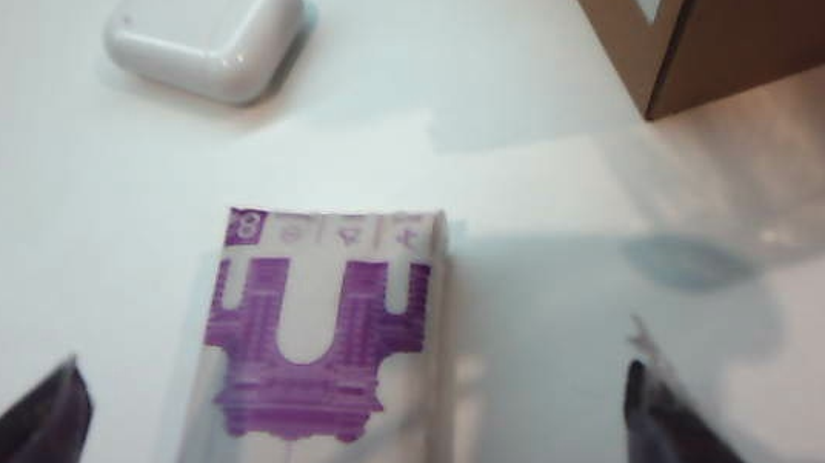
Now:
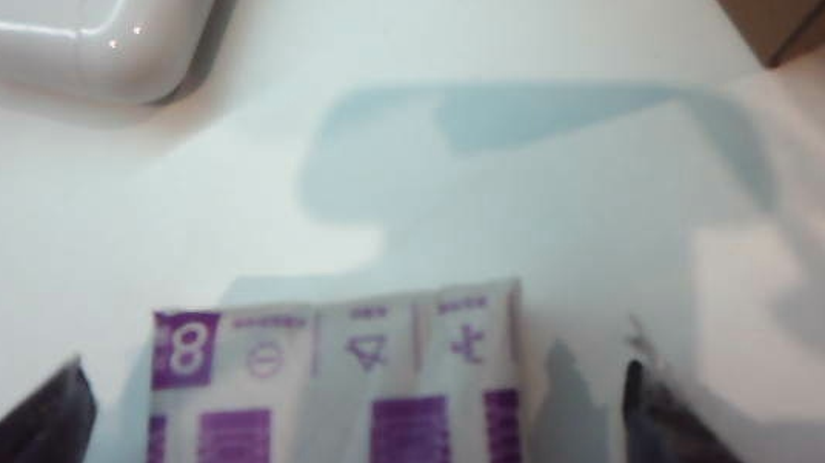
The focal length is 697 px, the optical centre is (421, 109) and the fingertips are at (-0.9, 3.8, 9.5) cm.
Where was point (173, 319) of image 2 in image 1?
[241, 211]
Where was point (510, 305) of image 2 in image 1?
[434, 222]
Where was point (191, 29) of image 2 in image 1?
[273, 61]
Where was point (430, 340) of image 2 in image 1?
[385, 234]
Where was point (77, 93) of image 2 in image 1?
[199, 91]
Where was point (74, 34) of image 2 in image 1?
[204, 54]
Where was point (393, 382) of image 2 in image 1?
[361, 252]
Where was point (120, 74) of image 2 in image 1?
[228, 81]
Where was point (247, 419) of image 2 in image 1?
[276, 262]
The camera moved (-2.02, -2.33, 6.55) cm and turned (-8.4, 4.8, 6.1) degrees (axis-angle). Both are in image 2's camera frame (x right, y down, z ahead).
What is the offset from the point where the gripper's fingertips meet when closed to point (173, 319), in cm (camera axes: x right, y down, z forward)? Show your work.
Same point in image 1: (241, 211)
Lens distortion: small
With the camera's turn undone = (241, 211) rotated by (8.4, -4.8, -6.1) degrees = (187, 131)
Shift in y = 131 - 319 = -188 px
Pixels from centre = 131 - 109 = 22 px
Depth = (focal length * move down - pixels from centre * move ahead) / shift = (697 * (-2.33) - 22 * 6.55) / (-188) = (-1624.01 - 144.1) / (-188) = -1768.11 / (-188) = 9.4 cm
Right of the camera = (x - centre x) * depth / focal length = (173 - 421) * 9.4 / 697 = -3.3 cm
Down from the camera = (y - centre y) * depth / focal length = (319 - 109) * 9.4 / 697 = 2.8 cm
Offset = (right, down, depth) - fingertips = (-3.3, 2.8, 9.4) - (-0.9, 3.8, 9.5) = (-2.4, -1.0, -0.1) cm
Between the fingers? maybe
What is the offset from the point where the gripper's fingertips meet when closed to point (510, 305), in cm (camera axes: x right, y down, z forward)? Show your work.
Same point in image 1: (434, 222)
Lens distortion: small
With the camera's turn undone = (434, 222) rotated by (8.4, -4.8, -6.1) degrees = (382, 120)
Shift in y = 120 - 305 = -185 px
Pixels from centre = 120 - 109 = 11 px
Depth = (focal length * move down - pixels from centre * move ahead) / shift = (697 * (-2.33) - 11 * 6.55) / (-185) = (-1624.01 - 72.05) / (-185) = -1696.06 / (-185) = 9.2 cm
Right of the camera = (x - centre x) * depth / focal length = (510 - 421) * 9.2 / 697 = 1.2 cm
Down from the camera = (y - centre y) * depth / focal length = (305 - 109) * 9.2 / 697 = 2.6 cm
Offset = (right, down, depth) - fingertips = (1.2, 2.6, 9.2) - (-0.9, 3.8, 9.5) = (2.1, -1.2, -0.3) cm
Between the fingers? maybe
